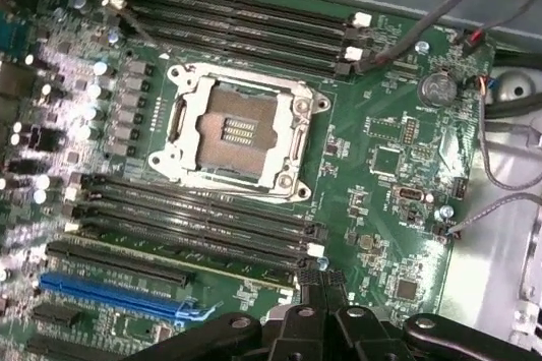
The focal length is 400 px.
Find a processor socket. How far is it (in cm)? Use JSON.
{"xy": [238, 126], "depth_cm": 24.8}
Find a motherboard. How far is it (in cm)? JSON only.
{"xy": [191, 146], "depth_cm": 24.5}
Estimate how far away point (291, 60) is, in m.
0.245
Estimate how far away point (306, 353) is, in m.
0.085
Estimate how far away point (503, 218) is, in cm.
25.5
